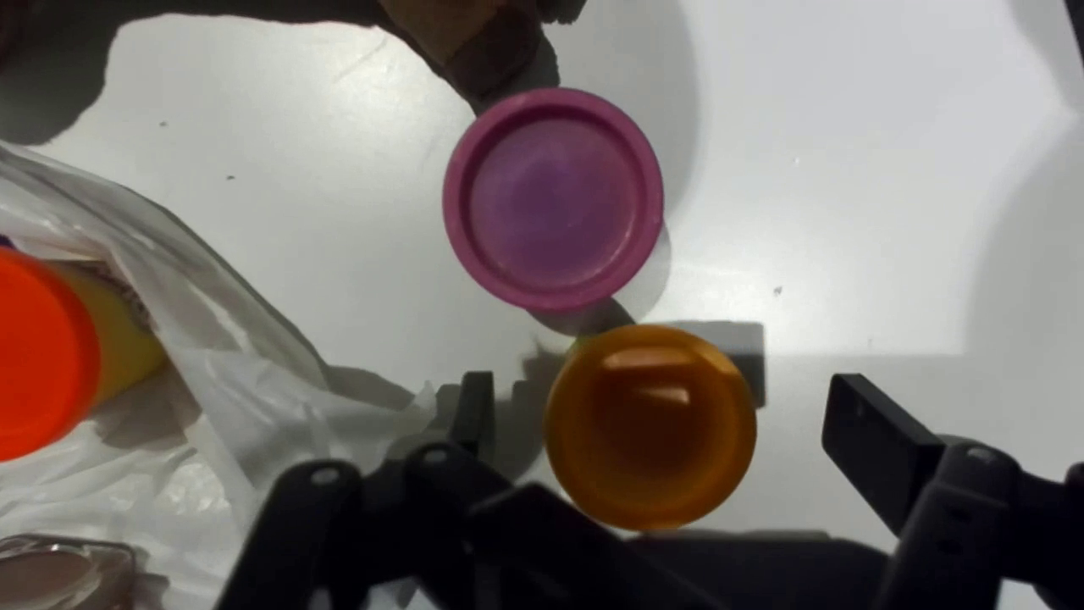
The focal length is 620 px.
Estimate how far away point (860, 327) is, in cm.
20.3
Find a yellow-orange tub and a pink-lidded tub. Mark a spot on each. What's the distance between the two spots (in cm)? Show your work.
Yellow-orange tub: pixel (651, 483), depth ≈ 15.4 cm
Pink-lidded tub: pixel (555, 199), depth ≈ 14.5 cm
Difference across the image ≈ 7.3 cm
Depth difference = 15.4 − 14.5 = 0.9 cm
Straight-line distance = √(difference across the image² + depth difference²) = √(7.3² + 0.9²) = 7.4 cm
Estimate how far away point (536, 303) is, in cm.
14.4
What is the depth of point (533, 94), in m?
0.14
